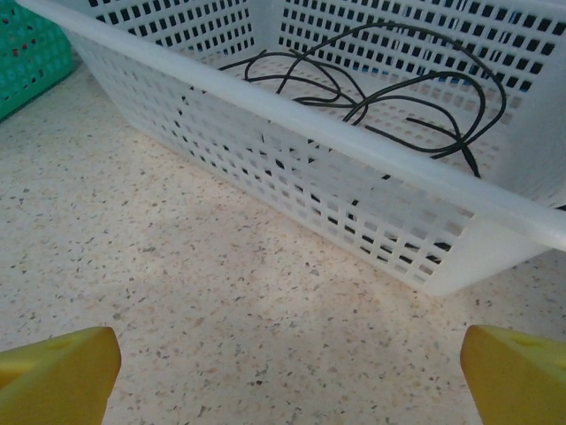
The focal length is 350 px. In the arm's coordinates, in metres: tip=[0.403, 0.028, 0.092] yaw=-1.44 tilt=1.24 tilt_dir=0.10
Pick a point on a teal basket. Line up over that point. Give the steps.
Teal basket: at (36, 55)
Spot straight below the gripper: (277, 424)
Gap right in the image ≈ -0.218 m
Gap up in the image ≈ 0.274 m
Image right, in the arm's axes = (cos(yaw), sin(yaw)) = (cos(-1.44), sin(-1.44)) = (0.130, -0.991)
Image up, in the arm's axes = (-sin(yaw), cos(yaw)) = (0.991, 0.130)
Move = gap right × image right + gap up × image up = -0.218 × (0.130, -0.991) + 0.274 × (0.991, 0.130) = (0.243, 0.252) m
Target = tip + move = (0.403, 0.028) + (0.243, 0.252) = (0.646, 0.280) m
Length of the move = √(0.243² + 0.252²) = 0.350 m
Lined up to begin with (within 0.02 m)? 0.350 ≥ 0.02, so no
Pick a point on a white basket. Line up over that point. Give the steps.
White basket: at (440, 227)
Spot straight below the gripper: (277, 424)
Gap right in the image ≈ 0.058 m
Gap up in the image ≈ 0.047 m
Image right, in the arm's axes = (cos(yaw), sin(yaw)) = (cos(-1.44), sin(-1.44)) = (0.130, -0.991)
Image up, in the arm's axes = (-sin(yaw), cos(yaw)) = (0.991, 0.130)
Move = gap right × image right + gap up × image up = 0.058 × (0.130, -0.991) + 0.047 × (0.991, 0.130) = (0.054, -0.051) m
Target = tip + move = (0.403, 0.028) + (0.054, -0.051) = (0.457, -0.023) m
Length of the move = √(0.054² + (-0.051)²) = 0.074 m
Lined up to begin with (within 0.02 m)? 0.074 ≥ 0.02, so no
